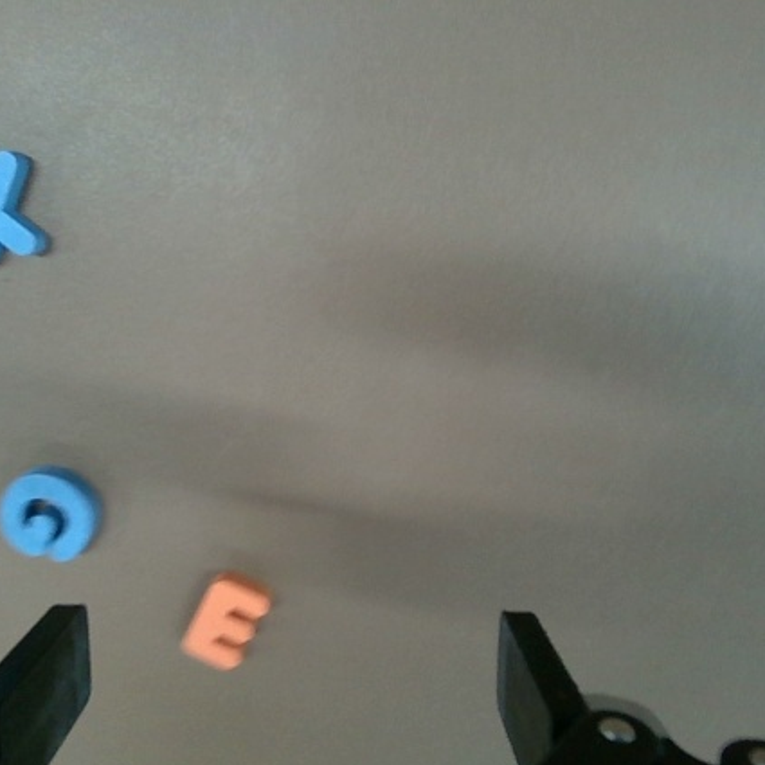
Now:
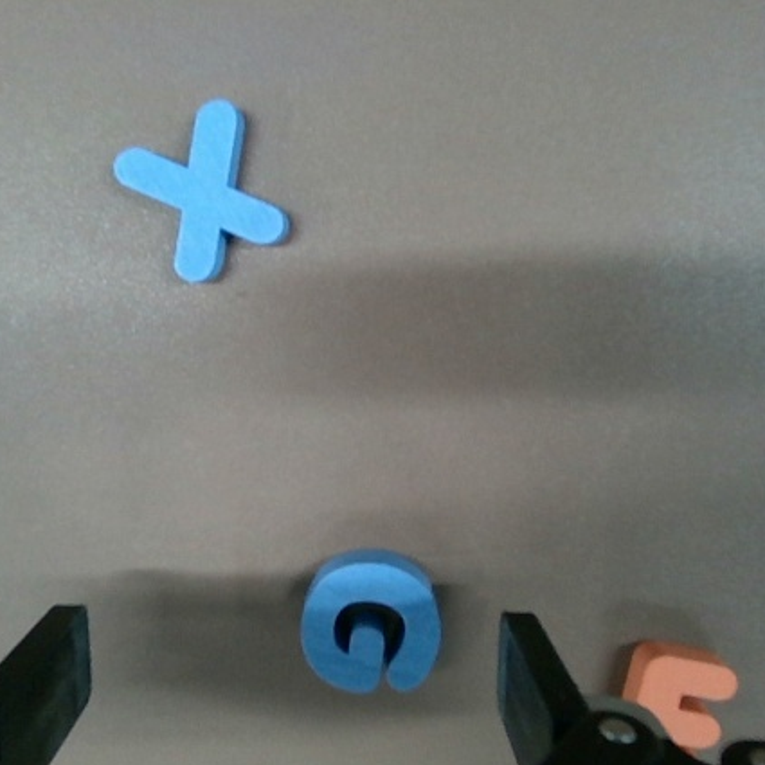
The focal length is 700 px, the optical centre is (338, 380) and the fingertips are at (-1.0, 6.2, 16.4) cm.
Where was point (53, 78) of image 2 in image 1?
out of view
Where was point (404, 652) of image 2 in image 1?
[64, 537]
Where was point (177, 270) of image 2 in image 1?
out of view
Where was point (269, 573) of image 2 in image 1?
out of view
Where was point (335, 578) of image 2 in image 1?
[27, 481]
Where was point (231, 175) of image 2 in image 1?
[8, 202]
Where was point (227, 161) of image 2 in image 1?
[5, 193]
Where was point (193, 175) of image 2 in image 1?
out of view
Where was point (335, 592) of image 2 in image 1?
[25, 489]
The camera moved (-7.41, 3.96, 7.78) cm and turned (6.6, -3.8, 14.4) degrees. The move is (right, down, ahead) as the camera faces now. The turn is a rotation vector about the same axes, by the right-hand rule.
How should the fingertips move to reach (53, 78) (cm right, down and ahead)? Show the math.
Same point in image 1: out of view, so can't triangulate
Estimated depth: about 15.2 cm
Right of the camera = (x - centre x) * depth / focal length = (53 - 338) * 15.2 / 700 = -6.2 cm
Down from the camera = (y - centre y) * depth / focal length = (78 - 380) * 15.2 / 700 = -6.6 cm
From the fingertips = (right, down, depth) - fingertips = (-6.2, -6.6, 15.2) - (-1.0, 6.2, 16.4) = (-5.2, -12.8, -1.2) cm
Between the fingers? no
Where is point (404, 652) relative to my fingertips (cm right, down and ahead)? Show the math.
Same point in image 1: (64, 537)
Lens distortion: small
Corrected for the turn = (64, 537) rotated by (-6.6, 3.8, -14.4) degrees = (165, 679)
Parallax in x = 165 - 404 = -239 px
Pixels from centre = 165 - 338 = -173 px
Depth = (focal length * move right - pixels from centre * move ahead) / parallax = (700 * (-7.41) - (-173) * 7.78) / (-239) = (-5187 - (-1345.94)) / (-239) = -3841.06 / (-239) = 16.1 cm
Right of the camera = (x - centre x) * depth / focal length = (404 - 338) * 16.1 / 700 = 1.5 cm
Down from the camera = (y - centre y) * depth / focal length = (652 - 380) * 16.1 / 700 = 6.3 cm
From the fingertips = (right, down, depth) - fingertips = (1.5, 6.3, 16.1) - (-1.0, 6.2, 16.4) = (2.5, 0.1, -0.3) cm
Between the fingers? maybe
